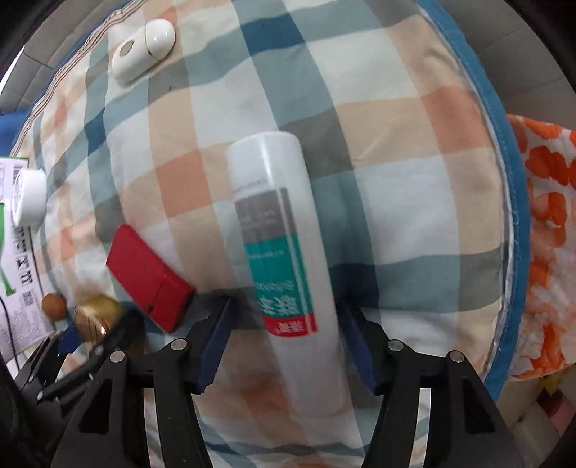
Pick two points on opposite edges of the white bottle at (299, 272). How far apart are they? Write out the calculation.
Physical size ≈ 3.0 cm
Opposite edges: (254, 282), (327, 267)
Size in pixels = √((327 − 254)² + (282 − 267)²) = 75 px
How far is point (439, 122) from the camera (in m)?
0.072
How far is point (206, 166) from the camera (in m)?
0.098
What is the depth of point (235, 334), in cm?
11.5
